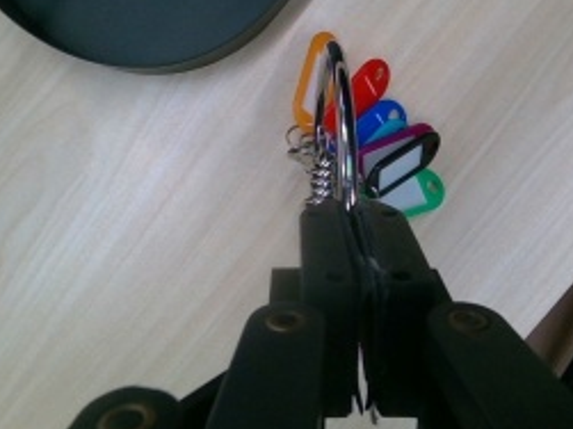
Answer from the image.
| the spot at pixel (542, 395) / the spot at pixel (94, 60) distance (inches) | 8.9 |
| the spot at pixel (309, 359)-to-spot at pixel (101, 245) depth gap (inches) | 7.3 |
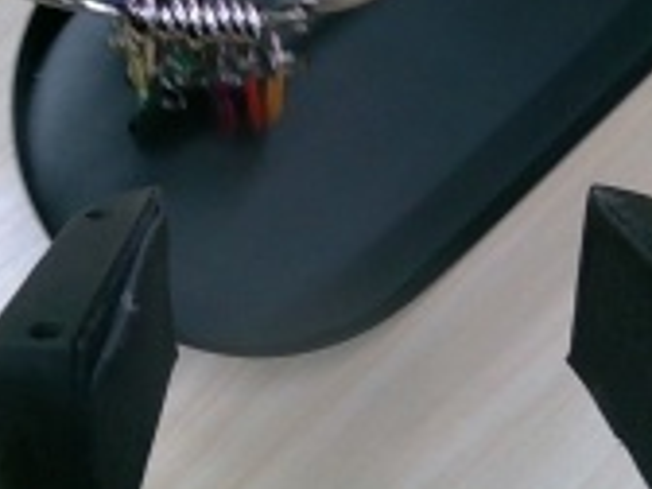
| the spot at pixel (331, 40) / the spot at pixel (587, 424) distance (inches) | 6.4 |
